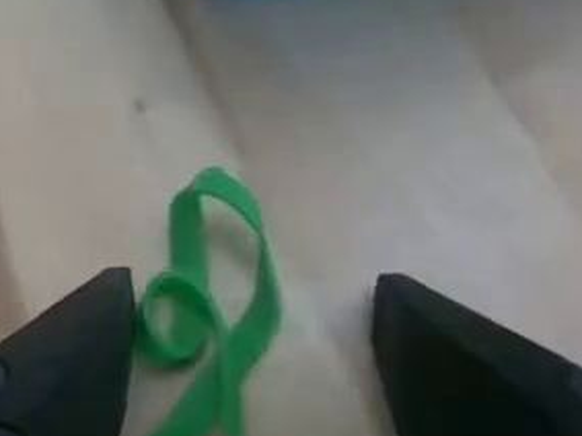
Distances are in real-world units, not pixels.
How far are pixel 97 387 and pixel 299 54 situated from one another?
0.248 ft

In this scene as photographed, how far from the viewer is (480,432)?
3.13 inches

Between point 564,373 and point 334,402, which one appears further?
point 334,402

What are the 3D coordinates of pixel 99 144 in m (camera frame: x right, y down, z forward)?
(-0.036, -0.014, 0.121)

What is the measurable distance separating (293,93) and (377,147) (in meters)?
0.019

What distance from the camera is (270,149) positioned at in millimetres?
122

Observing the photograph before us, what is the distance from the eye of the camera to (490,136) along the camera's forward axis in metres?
0.124

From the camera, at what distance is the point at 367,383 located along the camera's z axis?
11.0 cm

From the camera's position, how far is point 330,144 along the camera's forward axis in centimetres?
12.3

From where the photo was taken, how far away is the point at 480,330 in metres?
0.088

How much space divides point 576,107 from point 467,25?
0.97 inches

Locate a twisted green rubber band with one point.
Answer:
(206, 332)

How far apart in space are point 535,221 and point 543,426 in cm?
5.7

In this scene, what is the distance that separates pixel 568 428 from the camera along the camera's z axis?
6.6cm

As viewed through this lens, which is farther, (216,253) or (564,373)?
(216,253)

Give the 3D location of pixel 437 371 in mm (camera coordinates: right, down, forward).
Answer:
(18, 19, 88)

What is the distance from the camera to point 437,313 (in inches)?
3.66
